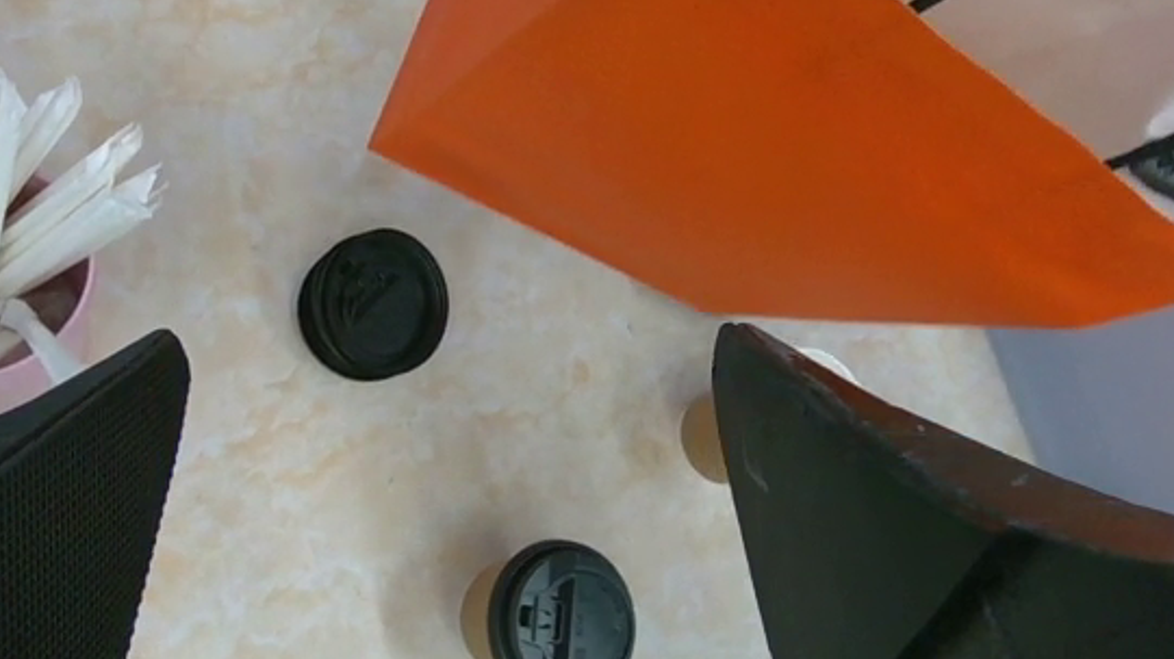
[request] open gripper how much for the separate black lid at x=374, y=291?
[reply] 98 millimetres.
